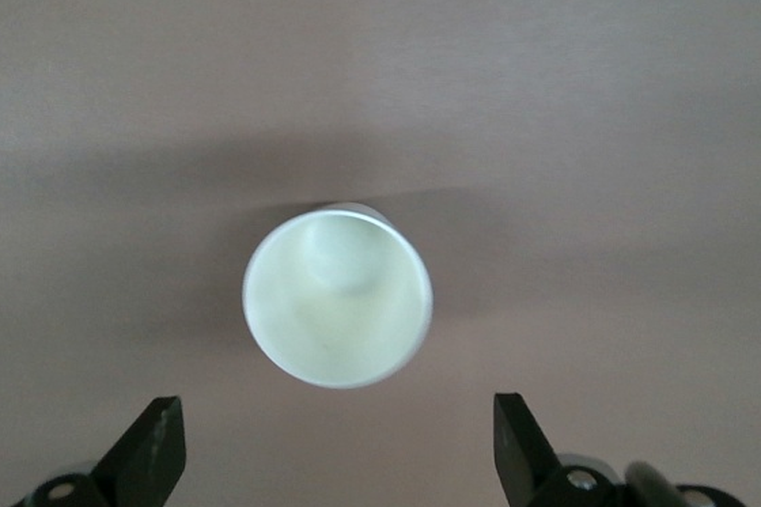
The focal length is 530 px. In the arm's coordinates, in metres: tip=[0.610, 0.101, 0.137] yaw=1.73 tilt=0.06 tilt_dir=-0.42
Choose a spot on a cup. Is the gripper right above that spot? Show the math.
Cup: pixel (337, 291)
Where the gripper would land: (358, 280)
Gap right in the picture ≈ -0.012 m
Gap up in the picture ≈ -0.005 m
Picture right, in the arm's axes = (cos(yaw), sin(yaw)) = (cos(1.73), sin(1.73)) = (-0.159, 0.987)
Picture up, in the arm's axes = (-sin(yaw), cos(yaw)) = (-0.987, -0.159)
Move = gap right · picture right + gap up · picture up = -0.012 · (-0.159, 0.987) + (-0.005) · (-0.987, -0.159) = (0.007, -0.011) m
New position = tip + move = (0.610, 0.101) + (0.007, -0.011) = (0.617, 0.090) m
Distance to move = √(0.007² + (-0.011)²) = 0.013 m
Lined up (within 0.02 m)? 0.013 < 0.02, so yes
